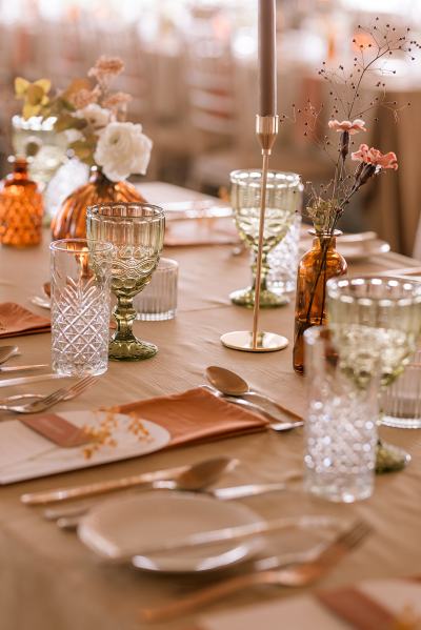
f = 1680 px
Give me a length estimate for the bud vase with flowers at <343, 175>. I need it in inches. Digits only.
15.0
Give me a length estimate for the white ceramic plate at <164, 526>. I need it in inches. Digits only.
5.8
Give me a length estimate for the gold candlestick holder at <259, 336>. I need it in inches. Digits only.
10.8
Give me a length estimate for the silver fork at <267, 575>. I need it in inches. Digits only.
7.4
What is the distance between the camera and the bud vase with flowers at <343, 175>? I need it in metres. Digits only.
1.839
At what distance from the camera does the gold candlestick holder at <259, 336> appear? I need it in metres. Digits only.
1.997
